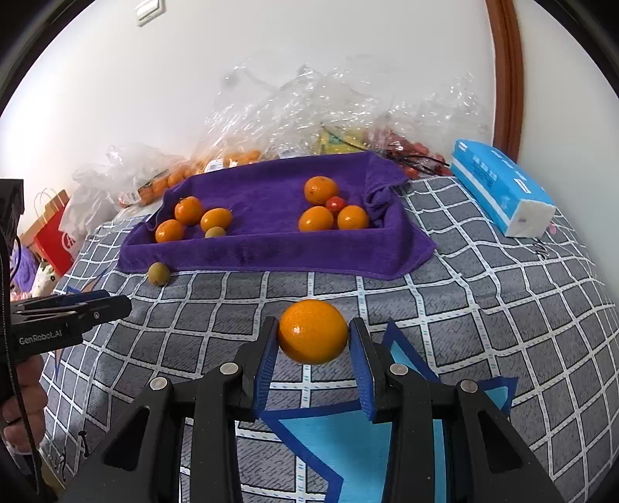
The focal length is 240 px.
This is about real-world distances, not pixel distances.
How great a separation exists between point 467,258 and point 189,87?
23.94 inches

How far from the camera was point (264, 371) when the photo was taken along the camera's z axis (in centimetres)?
8.5

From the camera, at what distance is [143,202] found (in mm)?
431

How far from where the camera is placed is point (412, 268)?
0.648 ft

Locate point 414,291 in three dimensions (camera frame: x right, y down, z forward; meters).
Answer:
(0.079, 0.022, 0.176)

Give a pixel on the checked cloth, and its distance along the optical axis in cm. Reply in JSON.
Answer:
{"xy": [484, 310], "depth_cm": 15.0}

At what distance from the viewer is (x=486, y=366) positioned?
0.117 metres

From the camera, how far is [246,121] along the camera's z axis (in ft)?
1.301

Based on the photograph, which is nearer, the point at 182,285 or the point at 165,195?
the point at 182,285

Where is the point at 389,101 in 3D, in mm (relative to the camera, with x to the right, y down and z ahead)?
(152, -328, 384)

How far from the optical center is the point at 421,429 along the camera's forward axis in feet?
0.161

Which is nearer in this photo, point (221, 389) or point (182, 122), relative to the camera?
point (221, 389)

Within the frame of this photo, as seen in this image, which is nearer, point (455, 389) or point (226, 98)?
point (455, 389)

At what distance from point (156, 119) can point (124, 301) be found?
1.741 feet

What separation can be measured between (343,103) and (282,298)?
1.045 ft

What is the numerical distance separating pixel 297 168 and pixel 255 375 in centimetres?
33.6

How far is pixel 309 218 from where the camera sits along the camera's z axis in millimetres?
235

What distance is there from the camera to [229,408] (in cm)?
6.3

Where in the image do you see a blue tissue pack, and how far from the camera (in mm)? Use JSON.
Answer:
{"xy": [499, 192], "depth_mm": 203}
